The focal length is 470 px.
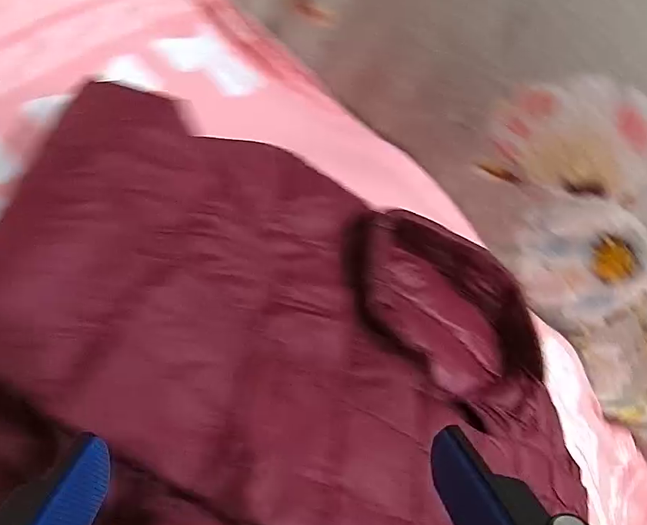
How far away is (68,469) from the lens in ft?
0.27

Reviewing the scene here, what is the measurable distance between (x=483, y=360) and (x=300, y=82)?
13.10 inches

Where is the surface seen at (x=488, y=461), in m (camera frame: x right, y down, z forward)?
(0.126, 0.143, 0.315)

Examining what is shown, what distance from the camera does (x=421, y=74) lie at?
17.40 inches

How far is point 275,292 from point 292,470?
0.352 ft

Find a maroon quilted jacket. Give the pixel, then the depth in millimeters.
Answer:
(251, 342), 241 millimeters

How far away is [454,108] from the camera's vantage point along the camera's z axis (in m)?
0.46

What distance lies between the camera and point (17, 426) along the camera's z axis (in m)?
0.13

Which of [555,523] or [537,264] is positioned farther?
[537,264]

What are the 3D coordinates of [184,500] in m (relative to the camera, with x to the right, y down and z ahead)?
(-0.053, 0.092, 0.162)

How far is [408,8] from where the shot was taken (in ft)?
1.30

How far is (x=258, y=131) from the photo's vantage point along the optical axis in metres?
0.38

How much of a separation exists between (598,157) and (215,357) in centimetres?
43.3

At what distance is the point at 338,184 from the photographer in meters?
0.37

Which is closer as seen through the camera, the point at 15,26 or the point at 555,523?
the point at 555,523

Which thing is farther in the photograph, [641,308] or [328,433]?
[641,308]

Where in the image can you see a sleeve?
[130, 127]

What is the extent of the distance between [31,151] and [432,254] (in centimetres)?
32.4

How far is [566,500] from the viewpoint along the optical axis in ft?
1.25
